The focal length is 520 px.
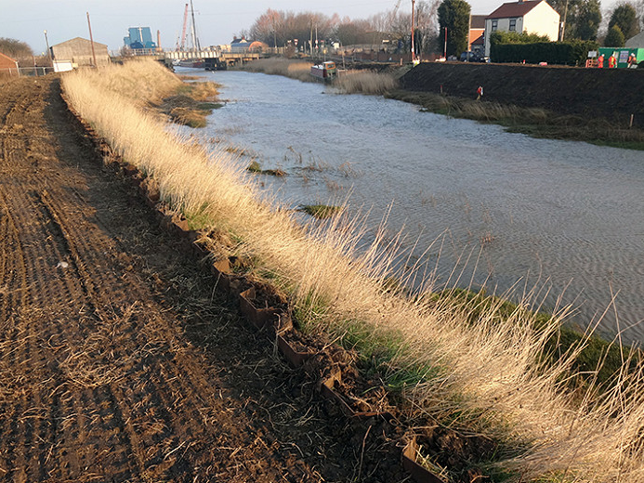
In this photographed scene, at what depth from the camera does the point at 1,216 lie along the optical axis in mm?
6680

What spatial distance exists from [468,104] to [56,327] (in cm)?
2547

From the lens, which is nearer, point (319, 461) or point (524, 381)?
point (319, 461)

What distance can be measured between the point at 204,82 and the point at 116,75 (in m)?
20.5

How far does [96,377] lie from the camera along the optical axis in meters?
3.37

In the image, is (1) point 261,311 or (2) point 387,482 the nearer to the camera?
(2) point 387,482

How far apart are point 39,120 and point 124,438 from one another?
14625 millimetres

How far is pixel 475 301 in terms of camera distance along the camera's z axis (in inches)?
249

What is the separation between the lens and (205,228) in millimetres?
5827

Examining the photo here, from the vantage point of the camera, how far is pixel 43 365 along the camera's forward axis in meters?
3.49

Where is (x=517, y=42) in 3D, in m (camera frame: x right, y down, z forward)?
(14.52, -14.83, 37.81)

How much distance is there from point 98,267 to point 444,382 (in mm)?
3548

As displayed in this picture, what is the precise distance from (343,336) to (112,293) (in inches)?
84.2

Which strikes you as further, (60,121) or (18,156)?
(60,121)

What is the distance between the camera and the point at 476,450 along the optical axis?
2739 mm

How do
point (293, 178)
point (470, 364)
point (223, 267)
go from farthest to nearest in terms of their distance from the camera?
1. point (293, 178)
2. point (223, 267)
3. point (470, 364)

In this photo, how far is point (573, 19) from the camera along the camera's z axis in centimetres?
5526

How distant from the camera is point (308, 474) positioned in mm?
2669

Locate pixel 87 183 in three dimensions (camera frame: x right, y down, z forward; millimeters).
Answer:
(-3690, -918, 8397)

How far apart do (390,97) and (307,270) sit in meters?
33.0

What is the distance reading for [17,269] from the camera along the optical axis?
199 inches

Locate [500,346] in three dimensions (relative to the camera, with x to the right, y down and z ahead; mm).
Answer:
(1262, 745, 3600)

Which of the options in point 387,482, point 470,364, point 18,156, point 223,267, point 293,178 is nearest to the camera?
point 387,482
